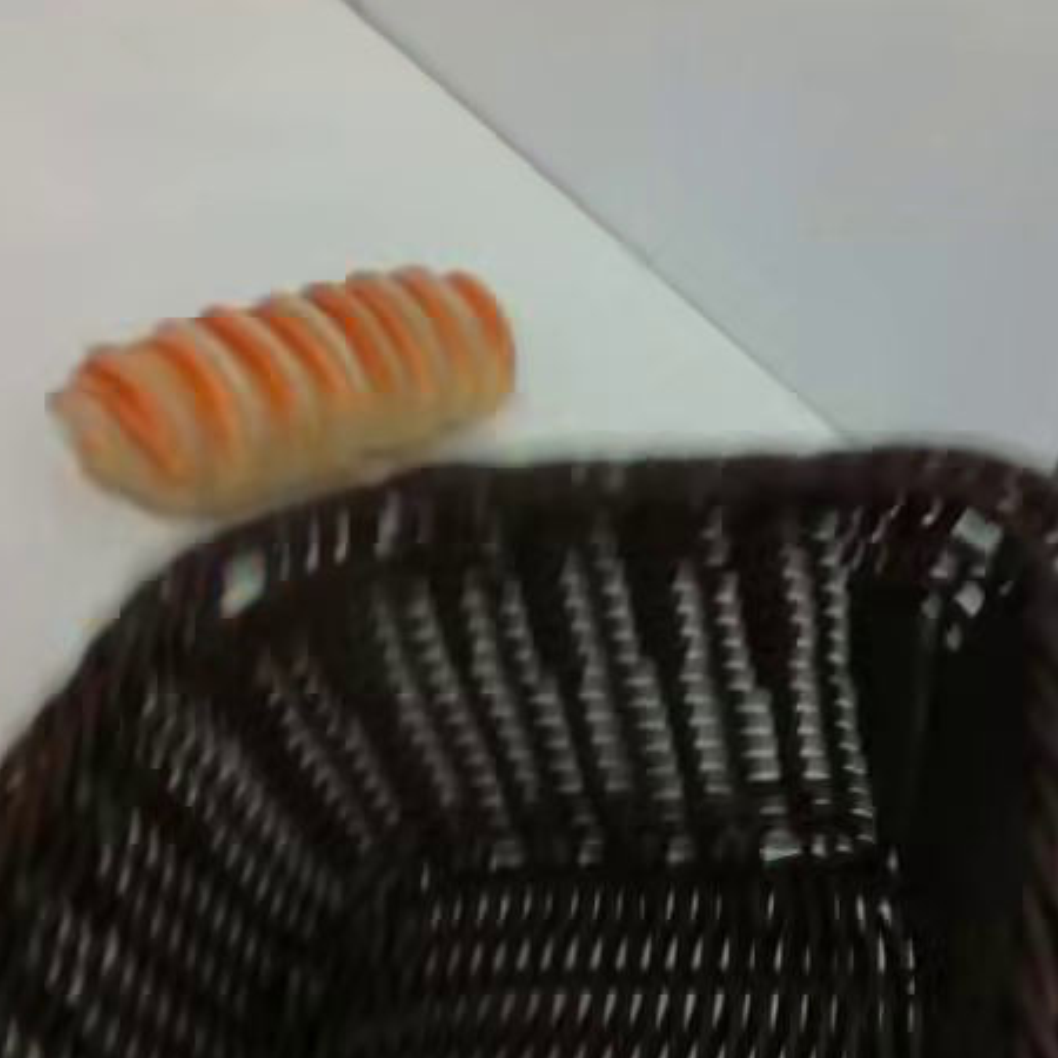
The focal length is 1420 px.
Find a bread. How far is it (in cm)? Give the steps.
Position in the image: (283, 386)
Edge pixels: (75, 455), (512, 331)
Apparent size = √((512 − 75)² + (455 − 331)²) = 454 px
Actual size ≈ 14.1 cm
Distance = focal length × actual size / apparent size = 1420 × 14.1 / 454 = 44.1 cm
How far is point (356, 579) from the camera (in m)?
0.339
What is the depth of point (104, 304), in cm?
48.1
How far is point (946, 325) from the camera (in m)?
0.459
